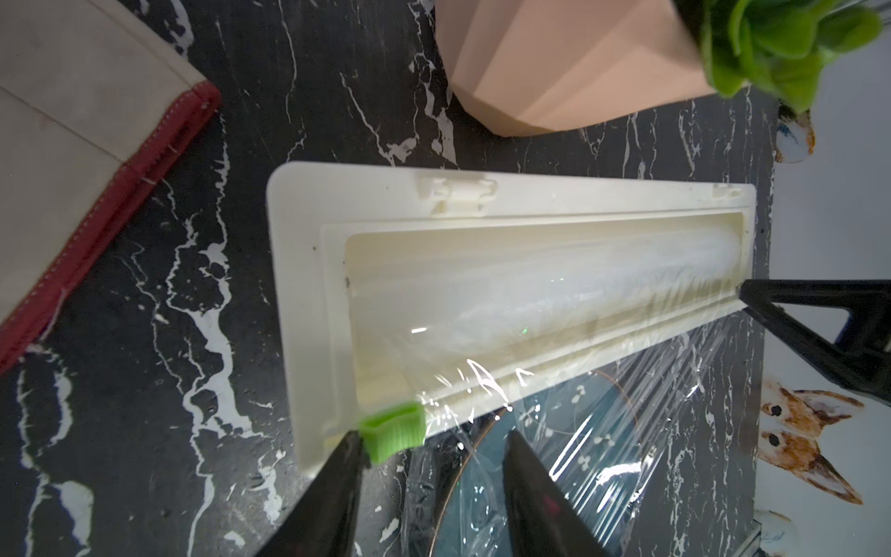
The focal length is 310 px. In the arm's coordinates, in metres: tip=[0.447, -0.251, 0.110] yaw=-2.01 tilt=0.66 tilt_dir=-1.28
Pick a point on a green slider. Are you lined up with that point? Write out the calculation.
Green slider: pixel (395, 430)
Spot straight below the gripper: (421, 432)
Gap right in the picture ≈ -0.010 m
Gap up in the picture ≈ 0.003 m
Picture right, in the arm's axes = (cos(yaw), sin(yaw)) = (cos(-2.01), sin(-2.01)) = (-0.425, -0.905)
Picture up, in the arm's axes = (-sin(yaw), cos(yaw)) = (0.905, -0.425)
Move = gap right × picture right + gap up × picture up = -0.010 × (-0.425, -0.905) + 0.003 × (0.905, -0.425) = (0.007, 0.008) m
New position = tip + move = (0.447, -0.251) + (0.007, 0.008) = (0.454, -0.243) m
Length of the move = √(0.007² + 0.008²) = 0.011 m
Lined up (within 0.02 m)? 0.011 < 0.02, so yes
